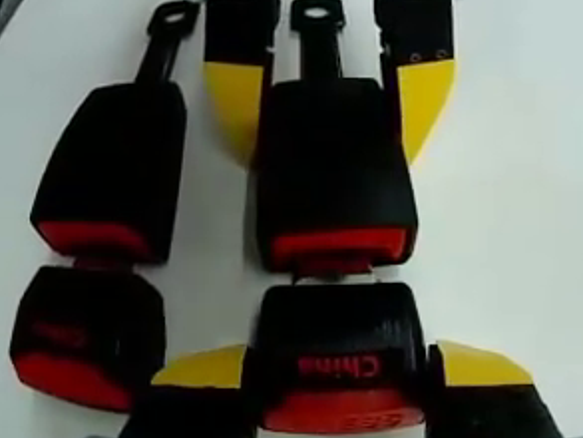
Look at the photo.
how far between the surface at (315, 409) and the surface at (414, 54)
I need it in mm. Roughly is fine.
Answer:
approximately 115 millimetres
Find the depth of the surface at (74, 325). I need it in mm. Roughly is fine.
Answer:
approximately 113 millimetres
Tell me if the surface at (408, 212) is beyond 90 millimetres from the camera.
Answer:
yep
Measure the surface at (74, 325) to the surface at (408, 212), straight line. I need it in mm. Roughly is fine.
Answer:
approximately 108 millimetres
